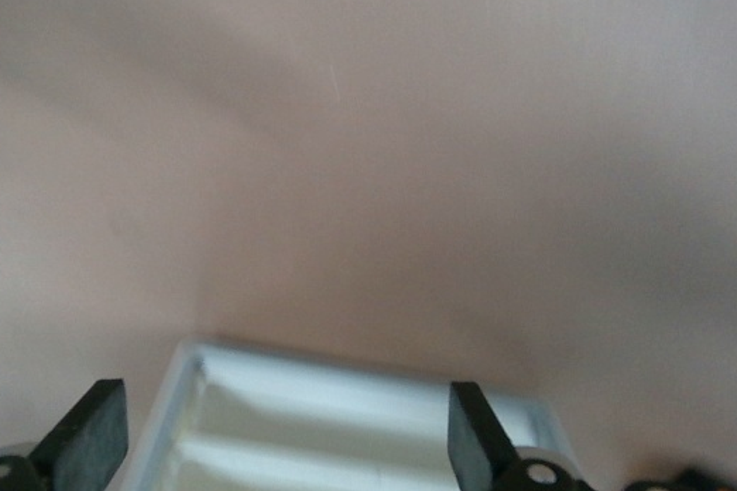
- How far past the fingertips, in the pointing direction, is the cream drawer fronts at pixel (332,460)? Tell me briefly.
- Roughly 7 inches ahead of the tips.
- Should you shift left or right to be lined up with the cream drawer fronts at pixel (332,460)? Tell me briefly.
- From what I can see, right.
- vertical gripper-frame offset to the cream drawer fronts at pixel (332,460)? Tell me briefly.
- About 5 inches down.
